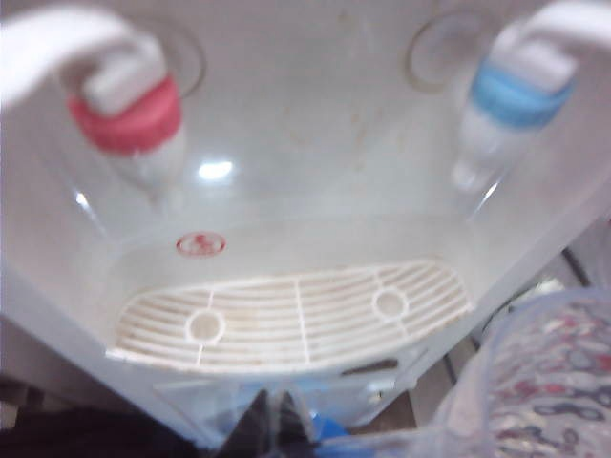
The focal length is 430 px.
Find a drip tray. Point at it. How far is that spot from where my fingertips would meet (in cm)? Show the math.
Where the fingertips would meet: pixel (271, 403), depth: about 9.5 cm
Drip tray: pixel (338, 319), depth: about 28.3 cm
Ahead = object depth - fingertip depth = 28.3 - 9.5 = 18.8 cm
Right of the fingertips: about 2.6 cm
Down from the fingertips: about 2.0 cm
Distance = sqrt(ahead^2 + right^2 + down^2) = sqrt(18.8^2 + 2.6^2 + 2.0^2) = 19.1 cm
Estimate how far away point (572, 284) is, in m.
0.539
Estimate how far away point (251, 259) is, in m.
0.267
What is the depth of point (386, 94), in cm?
17.0
